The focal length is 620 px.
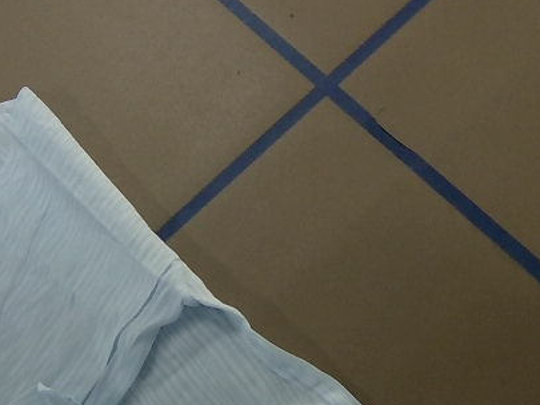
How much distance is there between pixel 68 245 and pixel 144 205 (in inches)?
2.22

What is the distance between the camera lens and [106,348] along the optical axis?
372 millimetres

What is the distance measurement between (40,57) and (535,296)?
375 mm

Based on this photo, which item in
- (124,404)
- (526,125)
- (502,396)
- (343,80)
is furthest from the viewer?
(343,80)

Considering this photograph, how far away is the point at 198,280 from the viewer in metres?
0.38

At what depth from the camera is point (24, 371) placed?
372mm

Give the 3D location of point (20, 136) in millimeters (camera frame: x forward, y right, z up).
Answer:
(431, -179, 48)

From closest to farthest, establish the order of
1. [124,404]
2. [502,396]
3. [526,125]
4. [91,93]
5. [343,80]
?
1. [502,396]
2. [124,404]
3. [526,125]
4. [343,80]
5. [91,93]

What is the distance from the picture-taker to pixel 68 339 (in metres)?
0.38

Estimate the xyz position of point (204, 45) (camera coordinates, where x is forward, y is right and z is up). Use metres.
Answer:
(0.441, -0.047, 0.111)

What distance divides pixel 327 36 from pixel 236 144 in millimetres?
97

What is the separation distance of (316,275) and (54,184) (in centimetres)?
18.9

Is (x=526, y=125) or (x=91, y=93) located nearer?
(x=526, y=125)

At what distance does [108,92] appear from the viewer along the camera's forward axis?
0.44 m

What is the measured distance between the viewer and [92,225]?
1.293ft

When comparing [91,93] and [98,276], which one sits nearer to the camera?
[98,276]

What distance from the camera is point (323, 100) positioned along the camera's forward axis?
413 millimetres

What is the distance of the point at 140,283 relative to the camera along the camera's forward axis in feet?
1.24

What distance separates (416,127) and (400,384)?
0.16 m

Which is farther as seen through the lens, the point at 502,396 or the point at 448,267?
the point at 448,267

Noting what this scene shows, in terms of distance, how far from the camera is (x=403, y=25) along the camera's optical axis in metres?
0.42

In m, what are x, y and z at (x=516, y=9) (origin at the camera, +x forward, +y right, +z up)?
(0.414, 0.156, 0.123)

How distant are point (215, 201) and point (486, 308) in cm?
17.3
